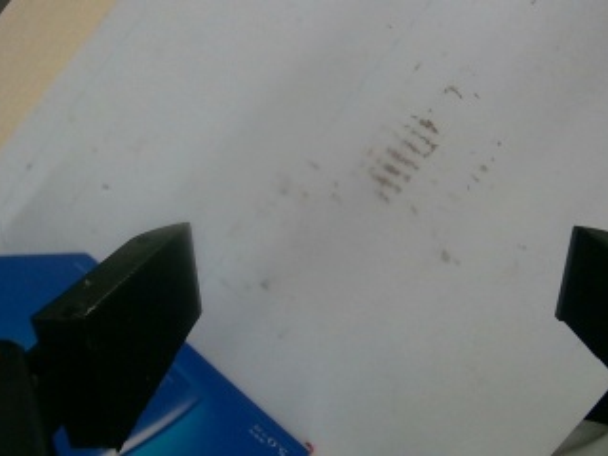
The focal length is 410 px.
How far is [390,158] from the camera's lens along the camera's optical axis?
32.1cm

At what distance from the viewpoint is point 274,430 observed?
1.048 ft

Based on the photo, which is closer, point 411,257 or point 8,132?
point 411,257

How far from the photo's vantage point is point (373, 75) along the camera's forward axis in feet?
1.059

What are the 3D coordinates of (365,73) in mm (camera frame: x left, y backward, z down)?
(-49, -324, -123)

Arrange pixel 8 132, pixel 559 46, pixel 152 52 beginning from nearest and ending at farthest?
pixel 559 46
pixel 152 52
pixel 8 132

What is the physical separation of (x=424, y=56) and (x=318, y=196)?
5.47 inches

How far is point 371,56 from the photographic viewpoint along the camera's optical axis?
323mm

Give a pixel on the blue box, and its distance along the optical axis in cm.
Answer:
[219,418], 28.7 cm

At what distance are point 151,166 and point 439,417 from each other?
12.05 inches

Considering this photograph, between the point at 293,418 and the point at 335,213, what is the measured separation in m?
0.167

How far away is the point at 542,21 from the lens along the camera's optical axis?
30.4 cm

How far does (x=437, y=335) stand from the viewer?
316mm

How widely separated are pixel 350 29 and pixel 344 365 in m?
0.267

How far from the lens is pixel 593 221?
300 mm

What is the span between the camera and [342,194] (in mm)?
325

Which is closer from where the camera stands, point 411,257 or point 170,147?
point 411,257

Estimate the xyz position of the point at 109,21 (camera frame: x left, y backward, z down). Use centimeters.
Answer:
(16.0, -35.3, -17.1)
